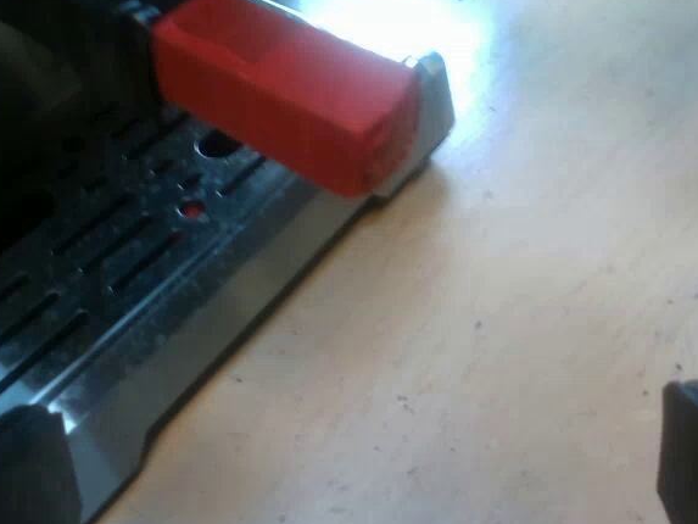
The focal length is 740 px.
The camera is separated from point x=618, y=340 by 32 cm.
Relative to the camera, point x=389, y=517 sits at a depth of 27 cm.
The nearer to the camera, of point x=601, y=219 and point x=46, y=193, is point x=46, y=193.
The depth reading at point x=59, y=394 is 24 cm.
